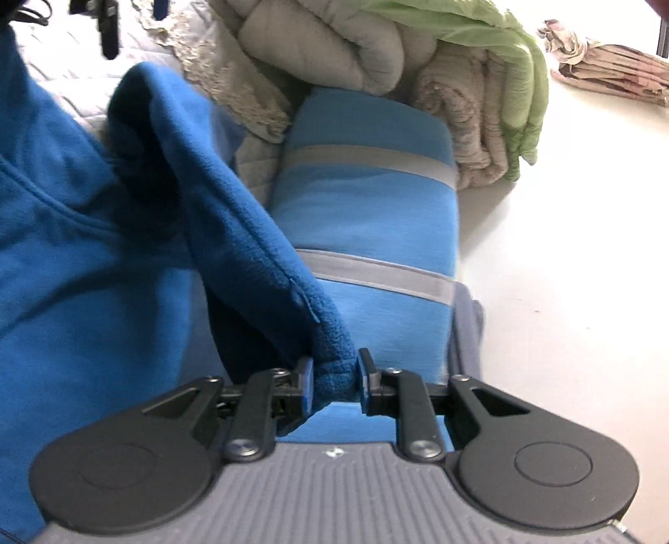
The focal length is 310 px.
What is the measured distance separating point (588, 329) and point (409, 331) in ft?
1.855

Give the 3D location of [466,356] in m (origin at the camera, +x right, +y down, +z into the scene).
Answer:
(0.235, 0.131, 0.506)

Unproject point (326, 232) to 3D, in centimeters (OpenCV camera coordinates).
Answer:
(-0.9, -7.2, 45.8)

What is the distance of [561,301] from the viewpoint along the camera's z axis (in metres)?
0.643

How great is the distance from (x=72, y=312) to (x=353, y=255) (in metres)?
0.359

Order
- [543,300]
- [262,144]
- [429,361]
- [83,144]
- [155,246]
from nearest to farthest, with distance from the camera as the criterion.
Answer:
[83,144] → [155,246] → [429,361] → [262,144] → [543,300]

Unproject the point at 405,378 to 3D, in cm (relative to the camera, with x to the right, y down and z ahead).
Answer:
(2.3, 3.0, 9.3)

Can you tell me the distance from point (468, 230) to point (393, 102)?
0.431 meters

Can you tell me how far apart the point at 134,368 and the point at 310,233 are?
0.306 metres

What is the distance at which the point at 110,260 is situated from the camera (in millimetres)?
228

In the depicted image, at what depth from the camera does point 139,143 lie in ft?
0.766

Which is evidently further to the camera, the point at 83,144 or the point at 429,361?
the point at 429,361

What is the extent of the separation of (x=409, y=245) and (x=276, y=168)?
278 mm

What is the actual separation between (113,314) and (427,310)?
0.395m

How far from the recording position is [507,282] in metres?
0.715

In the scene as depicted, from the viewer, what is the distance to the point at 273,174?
534 mm

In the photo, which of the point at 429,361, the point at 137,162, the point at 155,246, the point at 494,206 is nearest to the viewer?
the point at 137,162

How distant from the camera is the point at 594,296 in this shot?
1.993 ft

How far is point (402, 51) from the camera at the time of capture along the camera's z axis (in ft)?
1.466

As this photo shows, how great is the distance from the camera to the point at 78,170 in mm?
181

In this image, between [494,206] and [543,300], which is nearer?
[543,300]

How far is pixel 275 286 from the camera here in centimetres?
12.6

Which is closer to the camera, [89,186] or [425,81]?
[89,186]
